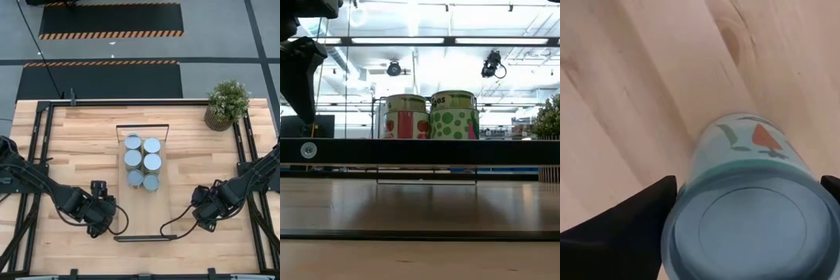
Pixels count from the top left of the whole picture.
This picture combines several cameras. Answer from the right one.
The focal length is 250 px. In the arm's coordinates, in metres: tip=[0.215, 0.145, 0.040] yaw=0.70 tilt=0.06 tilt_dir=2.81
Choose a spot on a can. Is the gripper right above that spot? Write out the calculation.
Can: pixel (755, 226)
Where the gripper would land: (752, 184)
Error right in the image ≈ 0.000 m
Error up in the image ≈ -0.004 m
Image right, in the arm's axes = (cos(yaw), sin(yaw)) = (cos(0.70), sin(0.70)) = (0.765, 0.644)
Image up, in the arm's axes = (-sin(yaw), cos(yaw)) = (-0.644, 0.765)
Move = error right × image right + error up × image up = 0.000 × (0.765, 0.644) + (-0.004) × (-0.644, 0.765) = (0.003, -0.003) m
New position = tip + move = (0.215, 0.145) + (0.003, -0.003) = (0.218, 0.142) m
Distance to move = √(0.003² + (-0.003)²) = 0.004 m
Lined up (within 0.02 m)? 0.004 < 0.02, so yes
